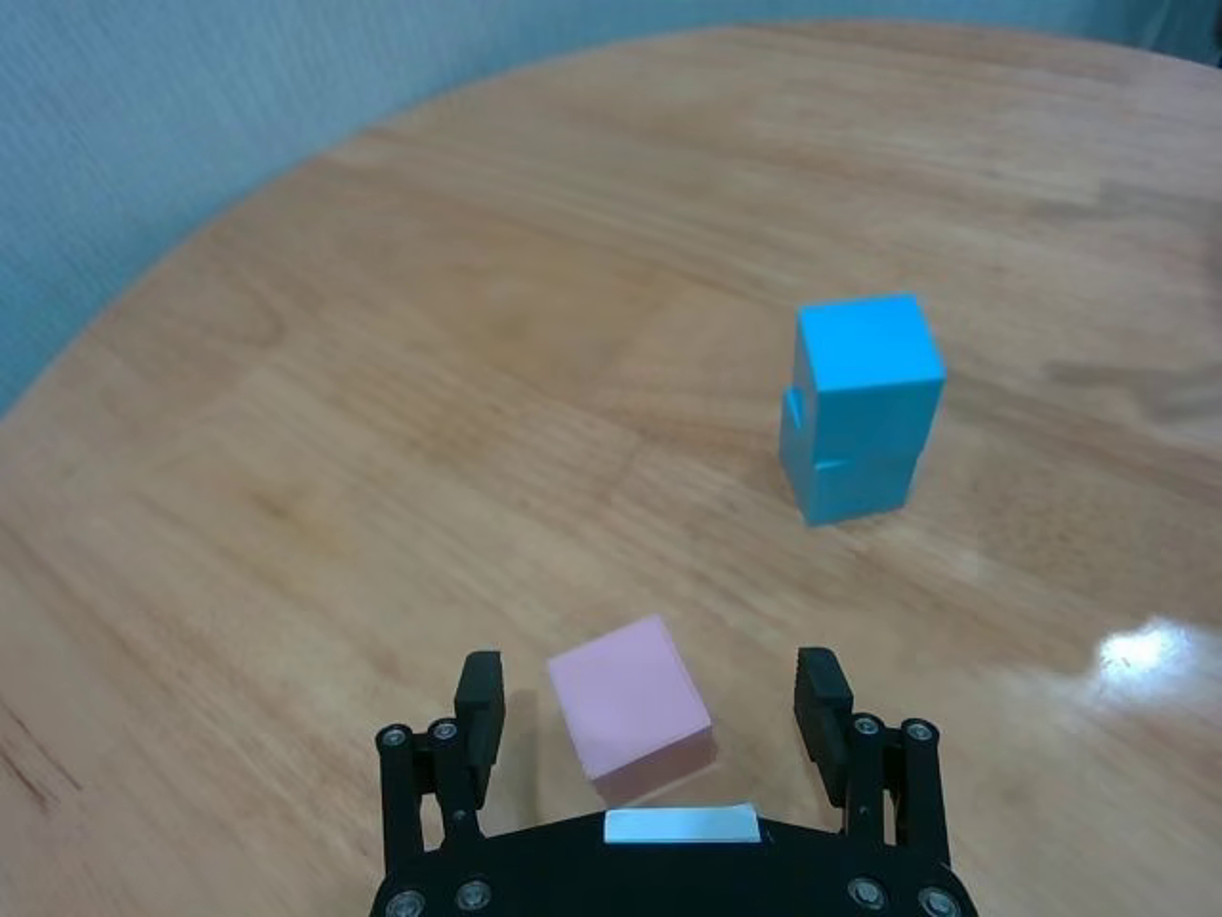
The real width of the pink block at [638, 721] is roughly 3 cm.
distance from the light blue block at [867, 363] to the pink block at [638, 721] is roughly 10 cm
